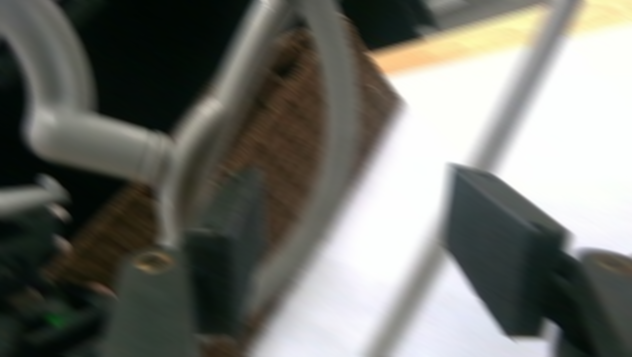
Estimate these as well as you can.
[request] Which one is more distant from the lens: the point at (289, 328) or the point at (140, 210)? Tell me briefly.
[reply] the point at (140, 210)
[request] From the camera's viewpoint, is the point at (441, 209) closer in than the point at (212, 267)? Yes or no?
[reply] no
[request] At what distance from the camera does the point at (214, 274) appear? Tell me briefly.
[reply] Close to 8 cm.
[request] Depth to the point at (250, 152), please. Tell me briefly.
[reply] Roughly 31 cm from the viewpoint.
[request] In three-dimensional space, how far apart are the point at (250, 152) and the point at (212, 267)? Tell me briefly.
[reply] Close to 24 cm.
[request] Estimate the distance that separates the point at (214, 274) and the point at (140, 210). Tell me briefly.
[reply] roughly 46 cm
